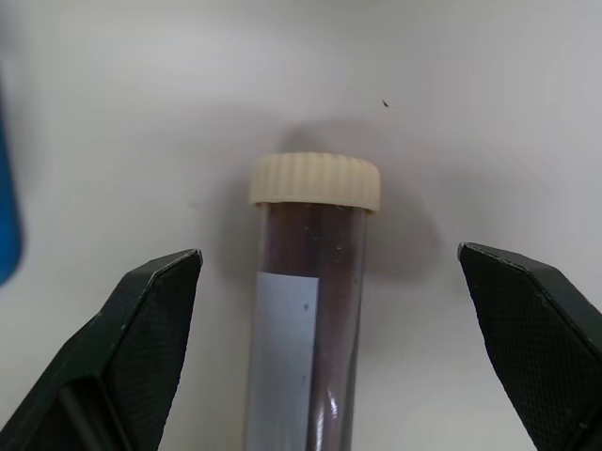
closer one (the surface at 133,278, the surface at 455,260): The surface at 133,278
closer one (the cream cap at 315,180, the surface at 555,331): The surface at 555,331
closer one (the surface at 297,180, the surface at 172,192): The surface at 297,180
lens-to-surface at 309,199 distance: 8.9 centimeters
